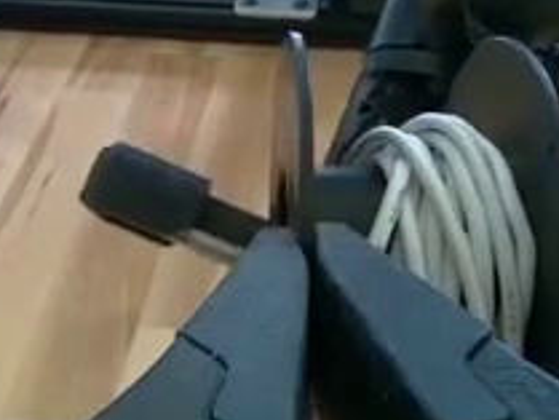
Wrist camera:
### Of the surface at <538, 36> and the surface at <78, 68>, which has the smaller depth?
The surface at <538, 36>.

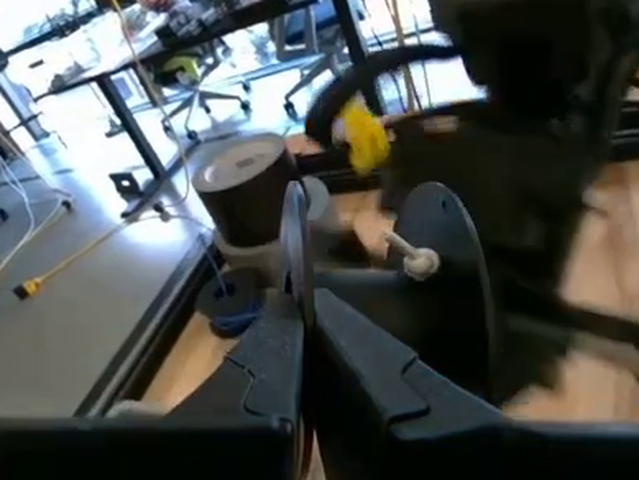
### Of the surface at <569, 86> and the surface at <64, 270>, which has the smaller depth?
The surface at <569, 86>.

